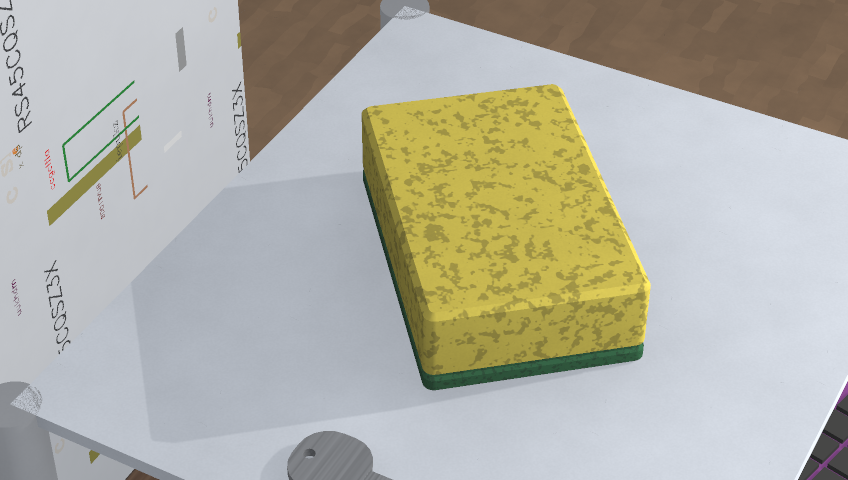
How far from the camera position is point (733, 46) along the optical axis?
8.084 ft

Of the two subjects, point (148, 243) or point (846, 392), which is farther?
point (148, 243)

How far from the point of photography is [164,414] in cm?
56.5

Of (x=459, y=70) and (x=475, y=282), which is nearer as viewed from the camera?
(x=475, y=282)

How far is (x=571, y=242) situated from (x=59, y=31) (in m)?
0.46

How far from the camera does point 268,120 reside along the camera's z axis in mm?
2333

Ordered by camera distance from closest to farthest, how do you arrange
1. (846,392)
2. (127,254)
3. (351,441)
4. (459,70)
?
(351,441), (459,70), (846,392), (127,254)

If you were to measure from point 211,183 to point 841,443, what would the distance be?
44.4 cm

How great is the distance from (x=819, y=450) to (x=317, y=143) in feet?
1.22

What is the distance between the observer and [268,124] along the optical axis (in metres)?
2.33

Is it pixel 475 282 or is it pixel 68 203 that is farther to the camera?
pixel 68 203

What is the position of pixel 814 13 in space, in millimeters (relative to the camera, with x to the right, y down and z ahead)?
(550, -319, 2526)

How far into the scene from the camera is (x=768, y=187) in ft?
2.14

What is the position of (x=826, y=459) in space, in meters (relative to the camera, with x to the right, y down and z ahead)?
(0.205, 0.112, 0.914)

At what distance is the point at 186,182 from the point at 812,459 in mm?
432

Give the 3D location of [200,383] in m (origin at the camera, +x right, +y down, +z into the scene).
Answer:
(-0.072, 0.046, 0.576)

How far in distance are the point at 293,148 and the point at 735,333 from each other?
0.18 m

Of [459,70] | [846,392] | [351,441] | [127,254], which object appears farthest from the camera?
[127,254]

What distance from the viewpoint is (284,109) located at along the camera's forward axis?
7.713 ft

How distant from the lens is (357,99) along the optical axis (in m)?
0.69

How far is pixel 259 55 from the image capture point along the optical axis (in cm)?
244.4

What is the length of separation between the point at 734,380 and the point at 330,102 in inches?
7.97

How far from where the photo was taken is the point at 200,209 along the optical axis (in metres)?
1.15
